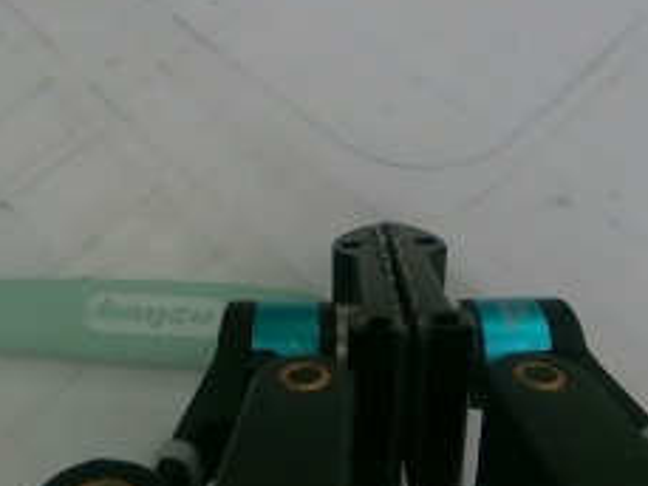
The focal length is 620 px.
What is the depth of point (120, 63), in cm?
13.5
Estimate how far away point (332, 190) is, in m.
0.121
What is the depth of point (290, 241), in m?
0.117
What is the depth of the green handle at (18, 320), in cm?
11.0
